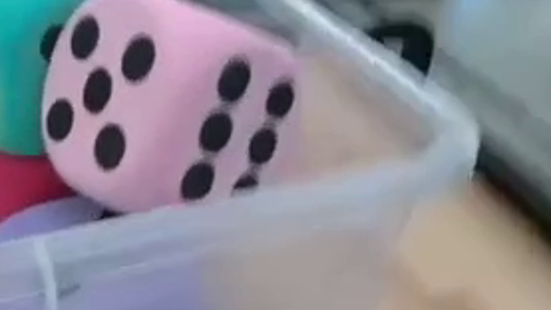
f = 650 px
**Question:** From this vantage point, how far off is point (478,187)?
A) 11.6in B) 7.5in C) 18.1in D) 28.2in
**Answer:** C) 18.1in

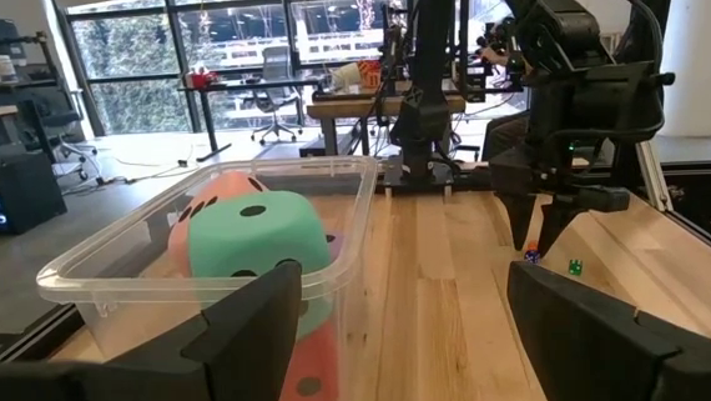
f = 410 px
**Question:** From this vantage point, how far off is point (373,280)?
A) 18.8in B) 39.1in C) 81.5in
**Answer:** A) 18.8in

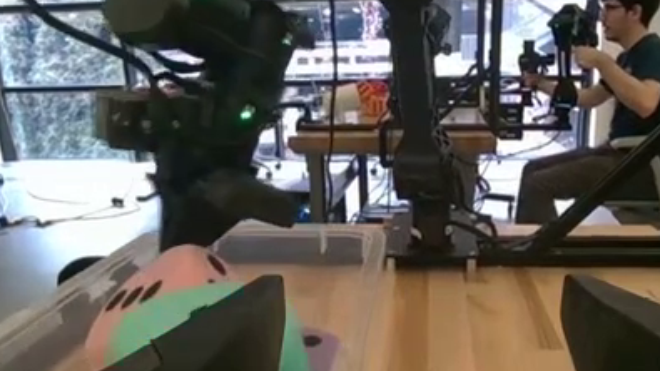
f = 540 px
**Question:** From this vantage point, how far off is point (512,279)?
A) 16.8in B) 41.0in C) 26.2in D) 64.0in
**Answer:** C) 26.2in

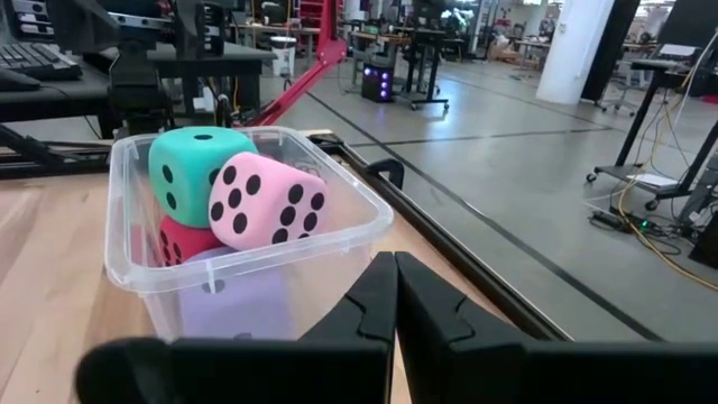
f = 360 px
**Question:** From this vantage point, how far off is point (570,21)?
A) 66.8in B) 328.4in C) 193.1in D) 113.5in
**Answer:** C) 193.1in

